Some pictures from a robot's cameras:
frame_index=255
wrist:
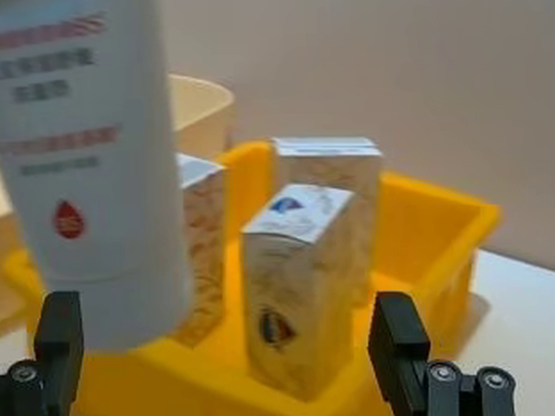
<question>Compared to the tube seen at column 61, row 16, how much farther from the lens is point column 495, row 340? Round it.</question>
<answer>Around 27 cm deeper.</answer>
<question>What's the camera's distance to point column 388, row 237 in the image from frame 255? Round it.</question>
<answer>It's 47 cm away.</answer>
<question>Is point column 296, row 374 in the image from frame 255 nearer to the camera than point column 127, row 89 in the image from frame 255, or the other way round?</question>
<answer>Point column 127, row 89 in the image from frame 255 is the nearer one.</answer>
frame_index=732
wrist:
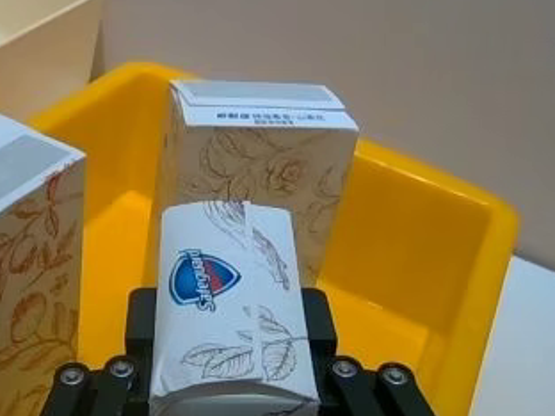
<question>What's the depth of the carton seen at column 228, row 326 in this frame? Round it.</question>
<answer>Close to 15 cm.</answer>
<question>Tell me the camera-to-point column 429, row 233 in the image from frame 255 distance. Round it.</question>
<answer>Close to 46 cm.</answer>
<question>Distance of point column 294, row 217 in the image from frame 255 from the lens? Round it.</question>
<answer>Roughly 32 cm from the viewpoint.</answer>
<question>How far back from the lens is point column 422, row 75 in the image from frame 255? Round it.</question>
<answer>It's 53 cm away.</answer>
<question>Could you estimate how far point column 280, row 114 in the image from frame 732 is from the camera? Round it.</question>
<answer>About 23 cm.</answer>
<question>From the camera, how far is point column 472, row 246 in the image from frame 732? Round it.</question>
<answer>28 cm.</answer>
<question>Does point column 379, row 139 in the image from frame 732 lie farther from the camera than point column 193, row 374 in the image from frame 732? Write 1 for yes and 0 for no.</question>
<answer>1</answer>
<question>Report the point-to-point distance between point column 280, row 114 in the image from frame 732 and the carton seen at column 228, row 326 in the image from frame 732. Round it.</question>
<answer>~10 cm</answer>
